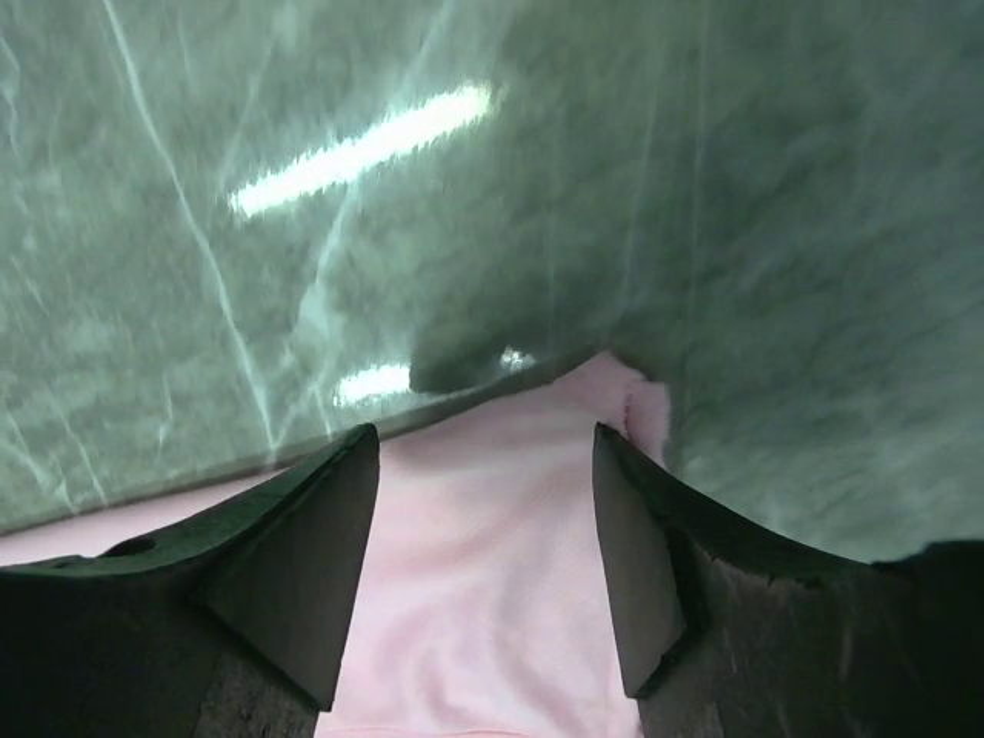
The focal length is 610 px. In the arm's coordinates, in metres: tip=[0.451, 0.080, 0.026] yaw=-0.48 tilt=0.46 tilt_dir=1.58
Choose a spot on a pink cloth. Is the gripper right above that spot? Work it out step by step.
Pink cloth: pixel (480, 638)
Where the gripper would land: (493, 416)
Offset right in the picture ≈ -0.007 m
Offset up in the picture ≈ -0.090 m
Picture right, in the arm's axes = (cos(yaw), sin(yaw)) = (cos(-0.48), sin(-0.48)) = (0.887, -0.462)
Picture up, in the arm's axes = (-sin(yaw), cos(yaw)) = (0.462, 0.887)
Move = offset right × picture right + offset up × picture up = -0.007 × (0.887, -0.462) + (-0.090) × (0.462, 0.887) = (-0.048, -0.077) m
Goal = tip + move = (0.451, 0.080) + (-0.048, -0.077) = (0.403, 0.003) m
Length of the move = √((-0.048)² + (-0.077)²) = 0.091 m
Lined up (within 0.02 m)? 0.091 ≥ 0.02, so no
